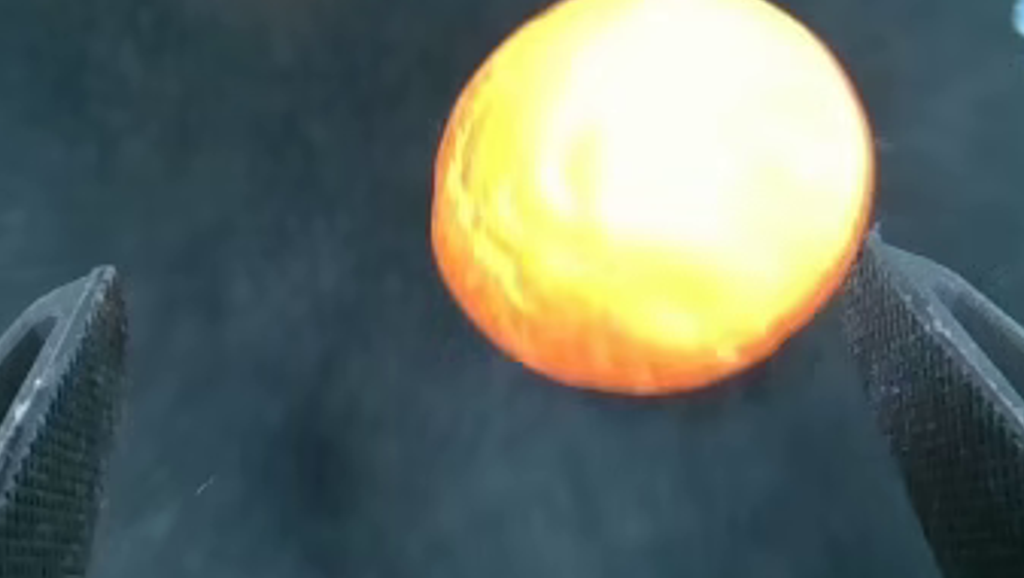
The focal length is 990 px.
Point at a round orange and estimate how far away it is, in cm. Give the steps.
Location: (651, 202)
Endpoints: (494, 342), (806, 31)
Size in pixels = √((806 - 494)² + (342 - 31)²) = 441 px
Physical size ≈ 7.3 cm
Depth = focal length · physical size / size in pixels = 990 · 7.3 / 441 = 16.4 cm
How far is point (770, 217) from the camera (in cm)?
15.5
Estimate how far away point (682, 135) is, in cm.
15.3
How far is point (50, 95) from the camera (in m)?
0.194
